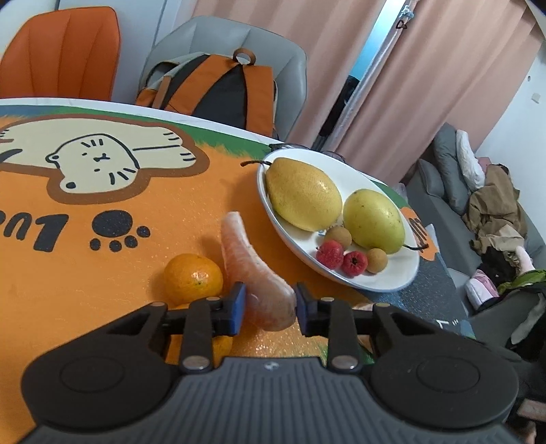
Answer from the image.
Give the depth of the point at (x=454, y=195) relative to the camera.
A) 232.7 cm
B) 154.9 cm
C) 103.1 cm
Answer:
B
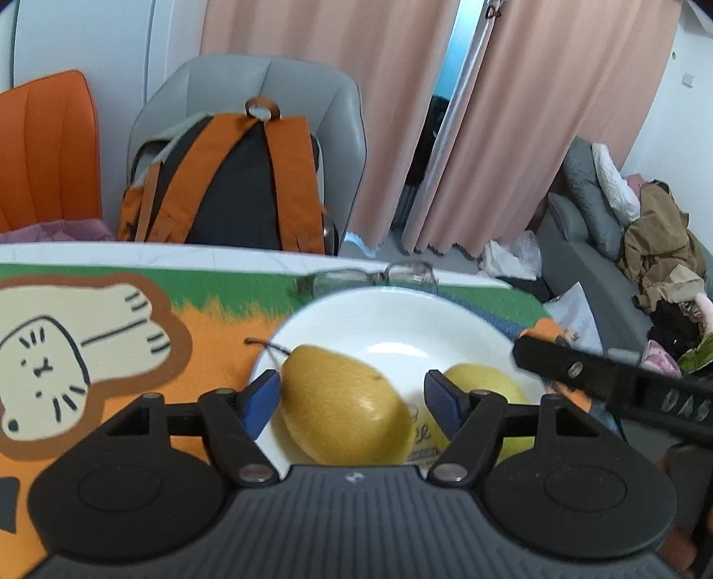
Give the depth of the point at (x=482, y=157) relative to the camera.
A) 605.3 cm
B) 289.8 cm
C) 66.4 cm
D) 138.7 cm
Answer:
D
